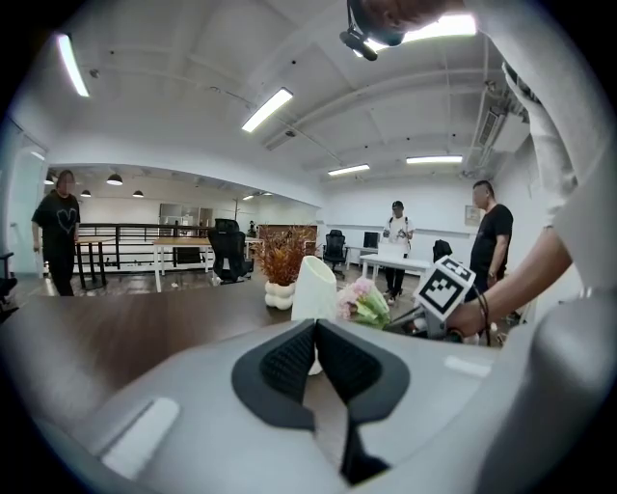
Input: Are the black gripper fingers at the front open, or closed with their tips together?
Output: Closed
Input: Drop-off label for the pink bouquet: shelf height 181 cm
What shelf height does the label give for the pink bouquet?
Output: 181 cm
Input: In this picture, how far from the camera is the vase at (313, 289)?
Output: 0.7 feet
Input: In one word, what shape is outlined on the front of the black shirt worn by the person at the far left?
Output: Heart
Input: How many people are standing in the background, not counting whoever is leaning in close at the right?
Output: Three people
